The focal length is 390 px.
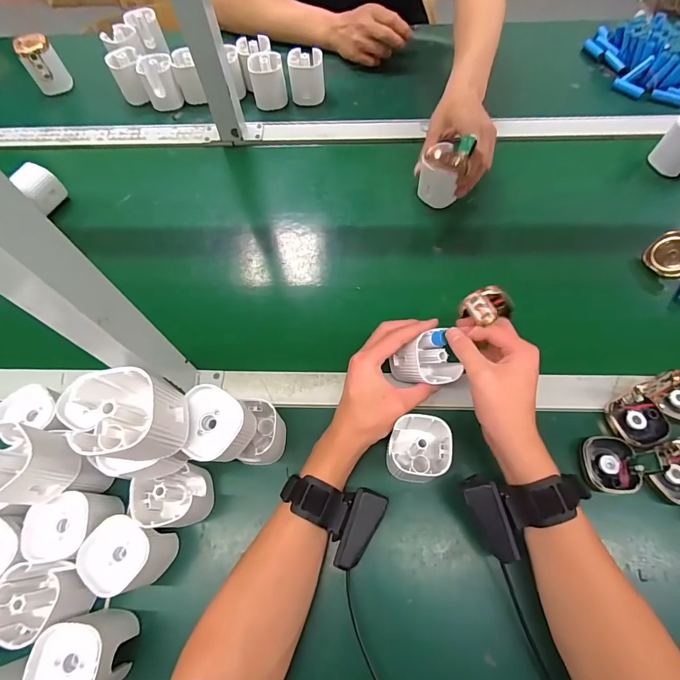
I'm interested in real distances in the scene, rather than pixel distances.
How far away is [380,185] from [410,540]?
48.4cm

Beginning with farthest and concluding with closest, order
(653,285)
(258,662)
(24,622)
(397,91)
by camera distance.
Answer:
1. (397,91)
2. (653,285)
3. (24,622)
4. (258,662)

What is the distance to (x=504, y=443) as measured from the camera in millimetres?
341

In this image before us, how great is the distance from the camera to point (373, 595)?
1.187 ft

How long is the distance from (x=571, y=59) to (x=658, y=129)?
25.7cm

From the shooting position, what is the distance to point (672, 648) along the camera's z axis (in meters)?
0.285

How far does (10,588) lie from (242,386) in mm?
259

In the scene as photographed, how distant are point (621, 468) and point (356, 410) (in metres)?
0.279

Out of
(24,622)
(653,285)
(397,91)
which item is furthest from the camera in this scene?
(397,91)

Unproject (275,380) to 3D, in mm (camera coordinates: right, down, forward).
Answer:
(-75, 47, 454)

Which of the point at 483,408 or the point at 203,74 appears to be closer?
the point at 483,408

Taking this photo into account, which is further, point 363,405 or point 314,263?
point 314,263

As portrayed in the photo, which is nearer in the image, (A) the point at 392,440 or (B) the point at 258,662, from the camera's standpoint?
(B) the point at 258,662

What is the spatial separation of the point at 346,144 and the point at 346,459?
51.3cm

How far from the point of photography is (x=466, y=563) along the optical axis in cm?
37.3

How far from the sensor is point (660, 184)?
23.57 inches

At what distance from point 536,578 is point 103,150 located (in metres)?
0.785

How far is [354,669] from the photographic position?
339 millimetres

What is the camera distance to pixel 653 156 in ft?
1.929

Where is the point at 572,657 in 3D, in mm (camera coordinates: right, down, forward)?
(183, 249, 305)

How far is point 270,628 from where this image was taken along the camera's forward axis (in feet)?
1.013

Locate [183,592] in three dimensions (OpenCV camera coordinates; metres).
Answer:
(-0.149, 0.241, 0.372)

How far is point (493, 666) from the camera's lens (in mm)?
338
